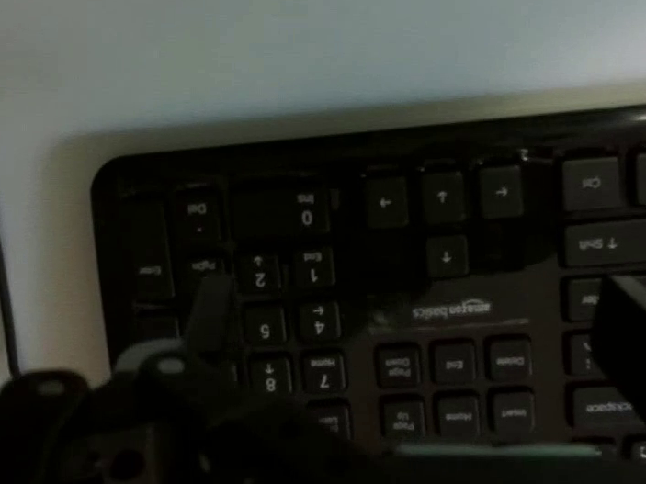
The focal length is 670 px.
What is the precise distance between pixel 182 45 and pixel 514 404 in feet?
0.562

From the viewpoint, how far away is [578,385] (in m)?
0.241

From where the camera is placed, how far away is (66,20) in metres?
0.232

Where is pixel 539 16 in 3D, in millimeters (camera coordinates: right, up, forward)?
(73, 77, 232)

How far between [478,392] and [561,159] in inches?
3.36

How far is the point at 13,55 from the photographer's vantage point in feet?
0.771

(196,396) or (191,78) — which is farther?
(191,78)

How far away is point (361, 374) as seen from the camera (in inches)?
9.49

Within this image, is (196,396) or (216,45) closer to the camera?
(196,396)

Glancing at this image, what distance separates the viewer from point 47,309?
0.258 meters

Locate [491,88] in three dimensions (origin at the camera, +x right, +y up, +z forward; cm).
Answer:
(5.8, 5.4, 23.8)

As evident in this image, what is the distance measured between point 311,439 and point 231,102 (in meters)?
0.170

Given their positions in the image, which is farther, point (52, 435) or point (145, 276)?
point (145, 276)

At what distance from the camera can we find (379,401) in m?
0.243

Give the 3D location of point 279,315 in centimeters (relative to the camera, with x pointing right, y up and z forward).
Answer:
(-1.5, -2.6, 23.6)

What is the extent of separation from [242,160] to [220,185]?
0.46 inches

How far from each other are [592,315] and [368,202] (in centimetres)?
8.5

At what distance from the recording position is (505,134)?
229mm

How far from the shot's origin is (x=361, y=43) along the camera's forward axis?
23.4 centimetres

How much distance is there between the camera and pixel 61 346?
262mm

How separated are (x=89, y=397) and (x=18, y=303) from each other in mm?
169
